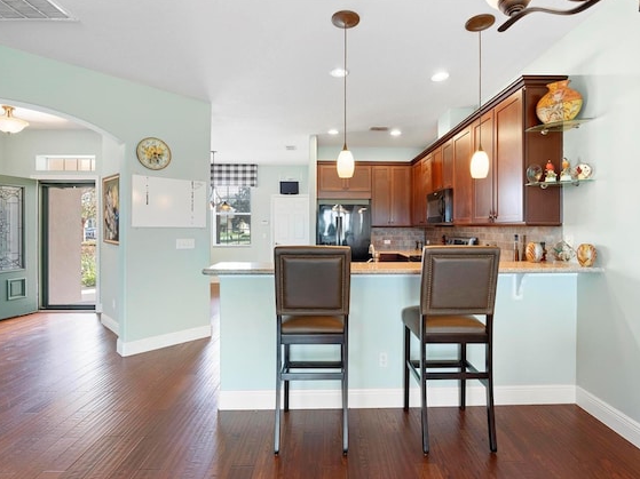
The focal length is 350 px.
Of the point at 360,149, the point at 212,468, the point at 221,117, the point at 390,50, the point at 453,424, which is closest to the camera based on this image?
the point at 212,468

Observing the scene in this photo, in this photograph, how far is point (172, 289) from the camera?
3926 mm

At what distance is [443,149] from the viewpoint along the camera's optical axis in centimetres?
412

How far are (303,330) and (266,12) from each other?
6.96ft

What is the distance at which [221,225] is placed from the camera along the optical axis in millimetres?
7878

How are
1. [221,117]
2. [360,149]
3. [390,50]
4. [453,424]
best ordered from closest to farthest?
[453,424] → [390,50] → [221,117] → [360,149]

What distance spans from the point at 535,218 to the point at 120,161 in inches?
152

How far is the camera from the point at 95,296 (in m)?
5.46

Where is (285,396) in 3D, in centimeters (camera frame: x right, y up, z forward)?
(-23, -107, 242)

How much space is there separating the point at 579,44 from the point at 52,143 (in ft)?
21.1

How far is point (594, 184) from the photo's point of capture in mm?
2276

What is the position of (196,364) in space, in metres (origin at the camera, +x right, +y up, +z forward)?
(-1.16, -1.18, 3.36)

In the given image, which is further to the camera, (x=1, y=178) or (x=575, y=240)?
(x=1, y=178)

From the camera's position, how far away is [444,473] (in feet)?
5.93

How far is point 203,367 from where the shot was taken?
328 cm

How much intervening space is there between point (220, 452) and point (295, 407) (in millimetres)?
614

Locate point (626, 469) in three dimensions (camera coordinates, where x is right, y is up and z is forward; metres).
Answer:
(1.62, -1.22, 1.80)

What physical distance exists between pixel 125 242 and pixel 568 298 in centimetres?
394

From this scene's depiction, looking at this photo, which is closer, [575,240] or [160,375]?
[575,240]

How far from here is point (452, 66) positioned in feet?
10.2

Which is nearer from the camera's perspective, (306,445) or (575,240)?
(306,445)

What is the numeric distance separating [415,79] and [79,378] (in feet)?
13.3

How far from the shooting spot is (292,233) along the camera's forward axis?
763cm
